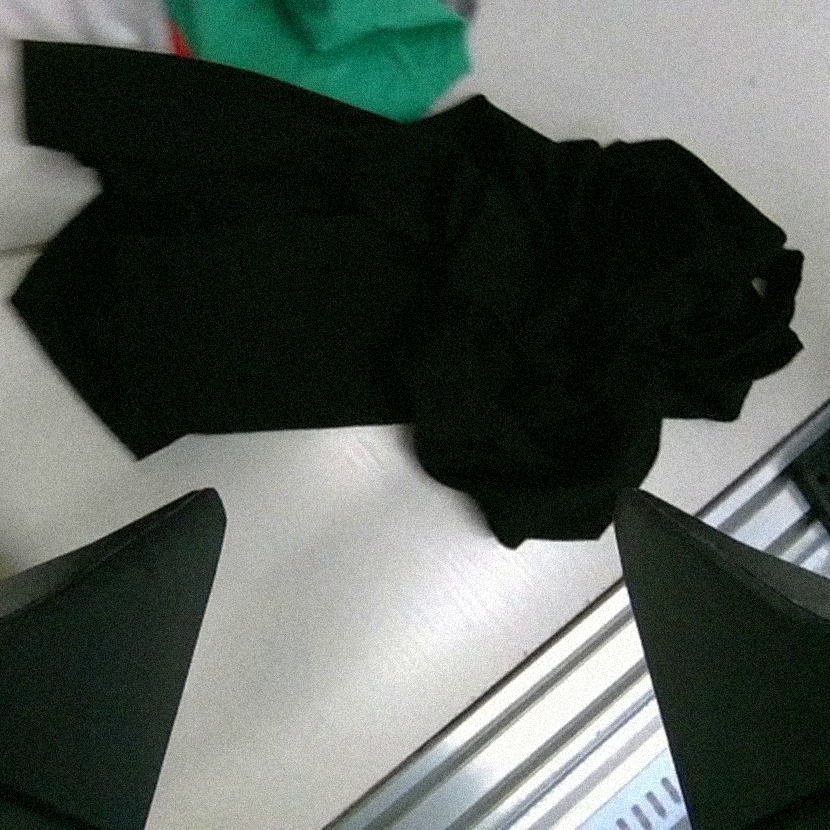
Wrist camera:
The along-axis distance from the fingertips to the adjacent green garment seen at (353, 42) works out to 24.5 cm.
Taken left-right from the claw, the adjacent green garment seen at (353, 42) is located 3.1 cm left.
